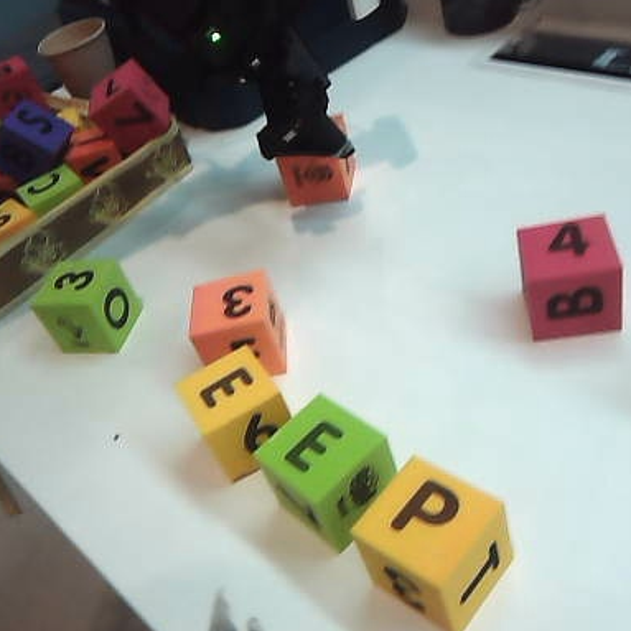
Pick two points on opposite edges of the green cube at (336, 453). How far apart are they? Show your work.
Actual size ≈ 6.2 cm
Edges: (290, 512), (362, 422)
Apparent size = sqrt((362 - 290)^2 + (512 - 422)^2) = 115 px
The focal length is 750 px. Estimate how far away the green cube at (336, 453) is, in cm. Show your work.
Depth = focal length * actual size / apparent size = 750 * 6.2 / 115 = 40.4 cm
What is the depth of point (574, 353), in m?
0.443
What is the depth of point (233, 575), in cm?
39.9
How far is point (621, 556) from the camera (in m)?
0.352
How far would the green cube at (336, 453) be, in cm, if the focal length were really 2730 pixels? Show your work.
Depth = focal length * actual size / apparent size = 2730 * 6.2 / 115 = 147.2 cm
